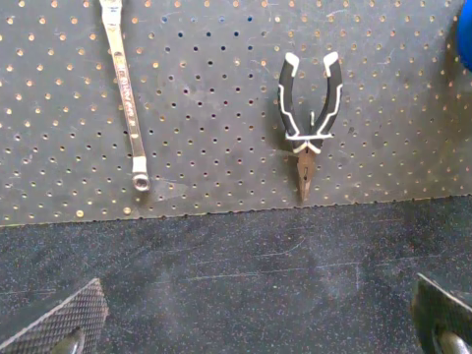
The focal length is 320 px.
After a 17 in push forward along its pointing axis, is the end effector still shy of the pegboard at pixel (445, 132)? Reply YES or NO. NO
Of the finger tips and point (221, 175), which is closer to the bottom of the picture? the finger tips
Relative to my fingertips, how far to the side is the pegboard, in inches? right: 8.2
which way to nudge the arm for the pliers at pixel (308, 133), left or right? right
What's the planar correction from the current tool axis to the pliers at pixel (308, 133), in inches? right: 1.8, down: 1.5
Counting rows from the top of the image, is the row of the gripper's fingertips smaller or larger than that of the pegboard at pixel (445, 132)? larger
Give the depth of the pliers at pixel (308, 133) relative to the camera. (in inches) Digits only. 13.8
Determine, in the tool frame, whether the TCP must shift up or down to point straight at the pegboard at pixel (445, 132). down
